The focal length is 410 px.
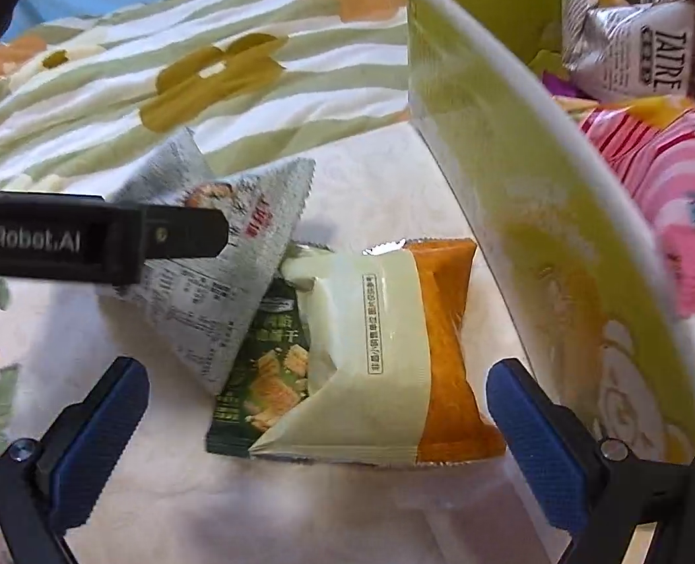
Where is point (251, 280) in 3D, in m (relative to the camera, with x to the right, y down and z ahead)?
(-0.041, 0.000, 0.173)

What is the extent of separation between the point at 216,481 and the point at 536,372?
16.5 centimetres

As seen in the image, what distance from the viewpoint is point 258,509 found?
0.162 m

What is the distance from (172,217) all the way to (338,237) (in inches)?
5.51

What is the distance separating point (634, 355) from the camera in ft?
0.322

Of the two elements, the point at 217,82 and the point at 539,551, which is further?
the point at 217,82

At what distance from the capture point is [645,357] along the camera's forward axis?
0.093m

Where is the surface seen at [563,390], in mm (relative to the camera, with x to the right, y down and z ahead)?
(97, 50, 157)

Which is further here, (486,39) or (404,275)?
(404,275)

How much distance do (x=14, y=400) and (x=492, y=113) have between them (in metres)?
0.304

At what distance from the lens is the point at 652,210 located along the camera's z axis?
89mm

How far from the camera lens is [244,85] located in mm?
550

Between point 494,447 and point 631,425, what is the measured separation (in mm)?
62

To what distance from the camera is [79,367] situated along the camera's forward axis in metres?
0.191

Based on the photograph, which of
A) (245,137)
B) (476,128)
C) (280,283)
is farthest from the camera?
(245,137)

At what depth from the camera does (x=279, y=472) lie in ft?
0.562

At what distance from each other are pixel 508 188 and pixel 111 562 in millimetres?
262

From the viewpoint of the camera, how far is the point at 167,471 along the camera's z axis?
6.64 inches

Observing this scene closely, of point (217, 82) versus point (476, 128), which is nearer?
point (476, 128)

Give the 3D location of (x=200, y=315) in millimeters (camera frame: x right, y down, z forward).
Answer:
(-63, 15, 166)

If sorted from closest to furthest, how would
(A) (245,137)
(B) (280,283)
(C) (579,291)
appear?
(C) (579,291) → (B) (280,283) → (A) (245,137)

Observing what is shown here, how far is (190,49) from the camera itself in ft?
2.008

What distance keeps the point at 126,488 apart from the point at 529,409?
7.30 inches
